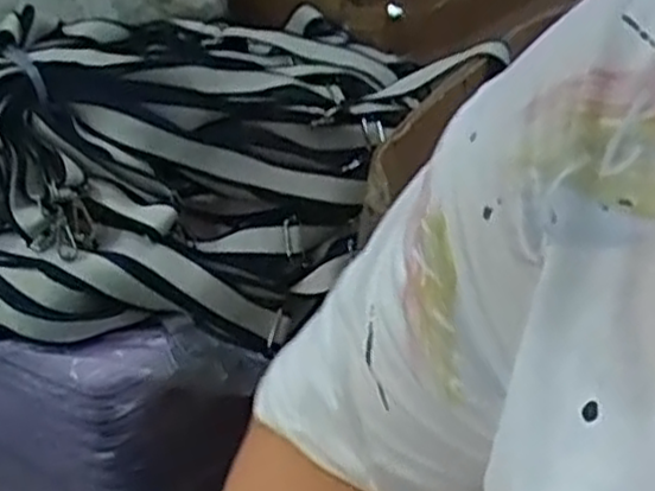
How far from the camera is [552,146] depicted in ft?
0.819

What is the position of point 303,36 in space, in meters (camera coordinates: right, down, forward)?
(-0.028, -0.241, 1.010)

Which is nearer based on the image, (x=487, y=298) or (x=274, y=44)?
(x=487, y=298)

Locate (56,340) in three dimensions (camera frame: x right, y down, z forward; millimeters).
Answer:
(-246, 86, 786)

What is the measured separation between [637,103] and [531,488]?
110 mm

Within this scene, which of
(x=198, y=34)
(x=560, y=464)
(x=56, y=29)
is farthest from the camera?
(x=198, y=34)

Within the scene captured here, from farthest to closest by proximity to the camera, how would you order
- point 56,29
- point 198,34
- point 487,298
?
point 198,34
point 56,29
point 487,298

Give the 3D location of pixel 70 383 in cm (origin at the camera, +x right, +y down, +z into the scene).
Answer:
(-22.7, 12.2, 76.9)

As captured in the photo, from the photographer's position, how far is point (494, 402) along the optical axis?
28.7cm

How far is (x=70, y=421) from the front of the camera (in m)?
0.783

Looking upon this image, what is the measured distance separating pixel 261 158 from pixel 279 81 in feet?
0.314

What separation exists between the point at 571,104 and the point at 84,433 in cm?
64.2

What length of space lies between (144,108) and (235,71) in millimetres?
113

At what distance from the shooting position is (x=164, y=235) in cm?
80.1

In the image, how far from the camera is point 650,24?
24.0cm

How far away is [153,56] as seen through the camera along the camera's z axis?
88.4cm

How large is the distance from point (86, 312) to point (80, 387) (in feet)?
0.228

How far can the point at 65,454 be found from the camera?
2.624ft

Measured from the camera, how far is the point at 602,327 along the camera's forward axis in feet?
0.782

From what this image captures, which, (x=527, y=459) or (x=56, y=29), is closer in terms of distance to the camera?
(x=527, y=459)

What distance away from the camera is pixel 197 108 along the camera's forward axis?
852 millimetres

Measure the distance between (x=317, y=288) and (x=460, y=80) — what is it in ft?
0.795
